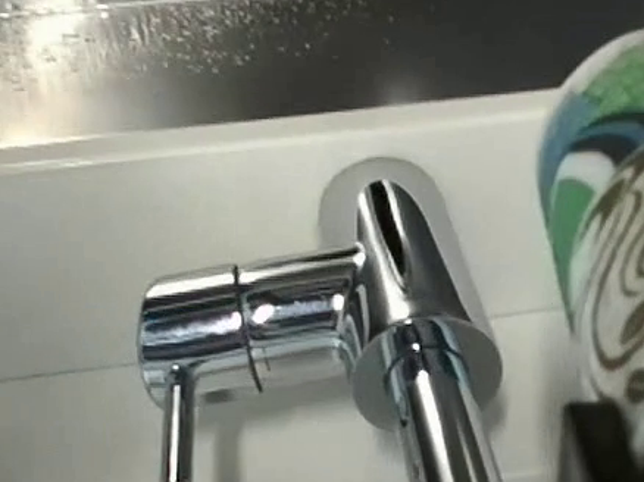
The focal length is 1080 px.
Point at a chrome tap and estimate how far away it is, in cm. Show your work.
Position in the image: (349, 315)
Edge pixels: (140, 353), (494, 345)
Size in the image = √((494 − 140)² + (353 − 345)²) = 354 px
True size ≈ 12.3 cm
Depth = focal length × true size ÷ size in the image = 1080 × 12.3 ÷ 354 = 37.5 cm
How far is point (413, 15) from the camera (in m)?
0.576
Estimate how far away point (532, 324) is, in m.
0.485
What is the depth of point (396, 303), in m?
0.379
